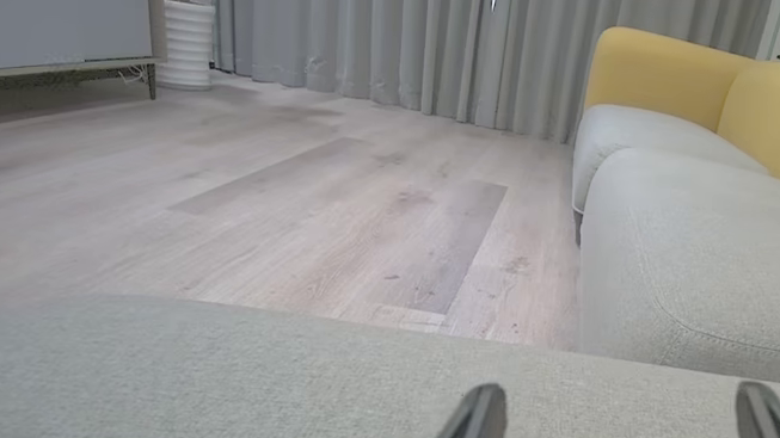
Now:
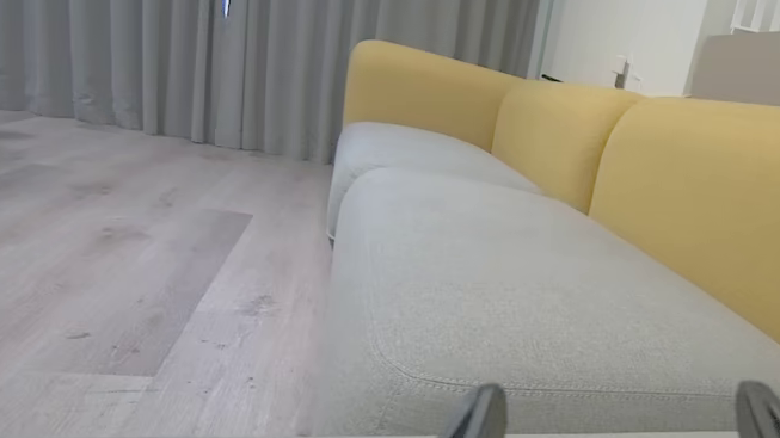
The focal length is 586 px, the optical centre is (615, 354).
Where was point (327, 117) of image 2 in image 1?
[568, 100]
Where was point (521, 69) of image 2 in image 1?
[751, 51]
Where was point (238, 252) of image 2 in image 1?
[498, 218]
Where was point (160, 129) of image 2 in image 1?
[433, 110]
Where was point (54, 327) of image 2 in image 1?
[374, 269]
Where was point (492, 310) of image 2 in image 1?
[754, 280]
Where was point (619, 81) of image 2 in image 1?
out of view
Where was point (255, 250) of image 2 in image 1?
[510, 217]
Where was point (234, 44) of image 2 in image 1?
[497, 34]
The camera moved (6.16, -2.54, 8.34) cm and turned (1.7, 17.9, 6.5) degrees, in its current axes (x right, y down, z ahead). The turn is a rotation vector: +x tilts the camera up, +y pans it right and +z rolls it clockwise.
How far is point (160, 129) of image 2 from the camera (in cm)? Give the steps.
Match in image 1: (433, 110)
Lens distortion: too large to triangulate
Estimated depth ≈ 281.8 cm
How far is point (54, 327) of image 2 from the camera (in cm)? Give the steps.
Match in image 1: (374, 269)
Lens distortion: too large to triangulate
Estimated depth ≈ 100.3 cm
